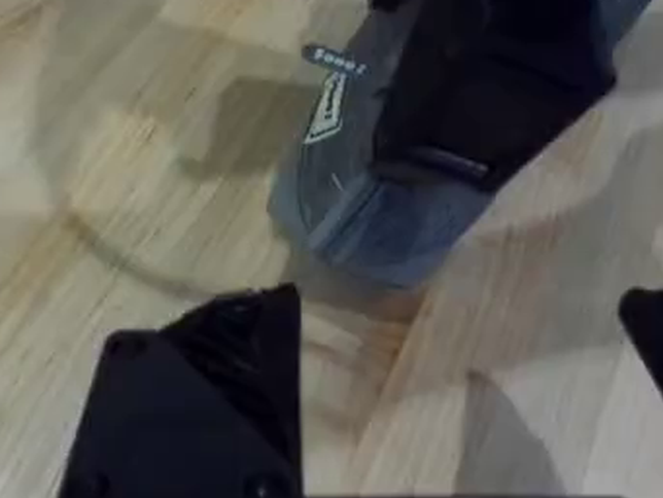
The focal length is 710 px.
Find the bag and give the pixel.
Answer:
[366, 185]

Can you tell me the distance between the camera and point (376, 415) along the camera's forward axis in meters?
0.29

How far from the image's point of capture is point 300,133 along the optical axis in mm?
341

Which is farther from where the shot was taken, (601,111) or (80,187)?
(601,111)

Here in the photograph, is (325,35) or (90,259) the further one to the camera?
(325,35)

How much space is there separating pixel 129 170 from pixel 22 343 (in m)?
0.09

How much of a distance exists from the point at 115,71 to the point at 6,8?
62 mm

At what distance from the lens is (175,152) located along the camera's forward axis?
1.057 feet

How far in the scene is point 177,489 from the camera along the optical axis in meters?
0.13

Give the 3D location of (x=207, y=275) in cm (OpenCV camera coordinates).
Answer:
(-5.3, 1.1, 30.0)

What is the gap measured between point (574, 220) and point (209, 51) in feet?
0.65

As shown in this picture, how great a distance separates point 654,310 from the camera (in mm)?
167

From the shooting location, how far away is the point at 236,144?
331 millimetres

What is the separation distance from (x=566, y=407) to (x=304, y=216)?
140mm

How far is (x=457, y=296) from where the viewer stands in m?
0.32

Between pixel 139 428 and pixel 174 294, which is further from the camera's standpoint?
pixel 174 294

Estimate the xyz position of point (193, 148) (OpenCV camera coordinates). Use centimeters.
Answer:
(-6.4, -4.6, 32.5)

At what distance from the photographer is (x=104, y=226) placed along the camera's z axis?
299 mm
